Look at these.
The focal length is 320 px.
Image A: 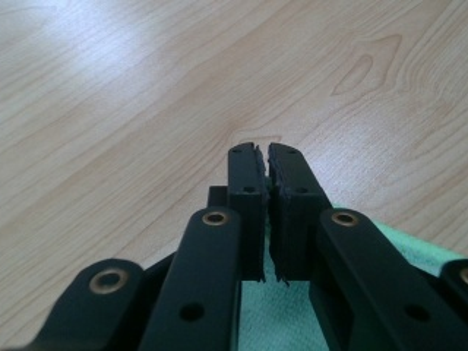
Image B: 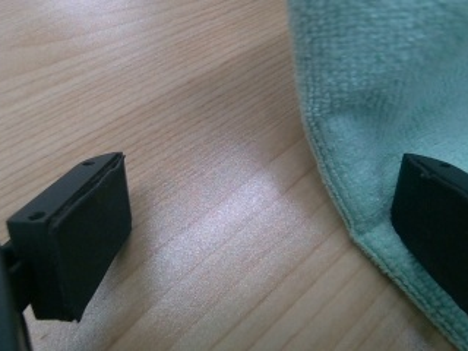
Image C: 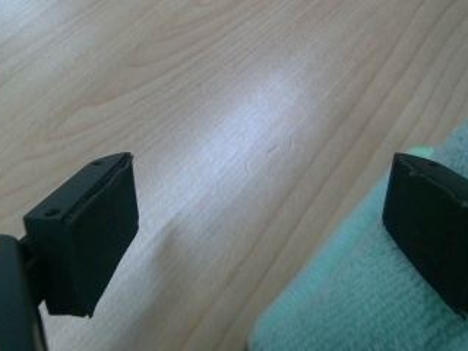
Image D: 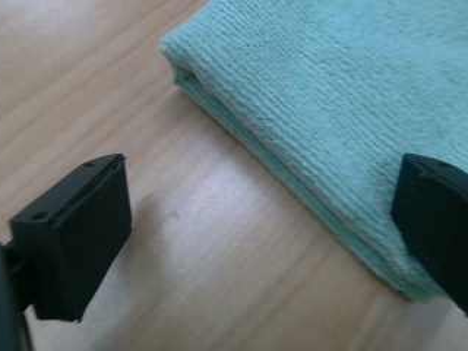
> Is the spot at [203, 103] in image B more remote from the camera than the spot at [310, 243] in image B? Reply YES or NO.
YES
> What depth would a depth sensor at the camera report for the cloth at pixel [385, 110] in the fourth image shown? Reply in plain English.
98 millimeters or so.
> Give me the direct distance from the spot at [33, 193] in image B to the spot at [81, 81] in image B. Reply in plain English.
I get 47 millimeters.
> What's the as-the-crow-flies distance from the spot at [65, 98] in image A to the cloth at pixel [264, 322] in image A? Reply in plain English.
Close to 149 millimeters.
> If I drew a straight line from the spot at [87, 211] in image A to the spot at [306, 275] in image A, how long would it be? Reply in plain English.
Straight line: 99 millimeters.
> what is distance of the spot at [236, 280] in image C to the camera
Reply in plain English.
That's 131 millimeters.
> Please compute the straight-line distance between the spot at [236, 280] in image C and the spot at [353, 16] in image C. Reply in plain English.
That's roughly 159 millimeters.
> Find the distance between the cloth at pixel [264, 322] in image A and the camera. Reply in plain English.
Depth: 114 millimeters.
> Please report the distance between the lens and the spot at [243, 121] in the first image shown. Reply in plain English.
156 millimeters or so.
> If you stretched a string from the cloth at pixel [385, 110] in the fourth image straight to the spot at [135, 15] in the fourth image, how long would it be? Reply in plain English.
I'd say 114 millimeters.
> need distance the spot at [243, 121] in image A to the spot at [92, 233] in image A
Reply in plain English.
About 85 millimeters apart.
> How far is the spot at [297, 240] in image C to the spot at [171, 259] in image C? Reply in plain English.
The distance is about 54 millimeters.
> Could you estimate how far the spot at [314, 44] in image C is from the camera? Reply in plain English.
Maybe 172 millimeters.
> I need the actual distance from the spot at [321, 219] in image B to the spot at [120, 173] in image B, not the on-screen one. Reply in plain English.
About 62 millimeters.
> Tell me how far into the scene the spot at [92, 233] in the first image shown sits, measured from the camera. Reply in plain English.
134 millimeters or so.
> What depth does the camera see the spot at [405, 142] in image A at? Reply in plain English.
Roughly 146 millimeters.
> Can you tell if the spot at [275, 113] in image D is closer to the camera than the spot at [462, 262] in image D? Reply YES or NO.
NO
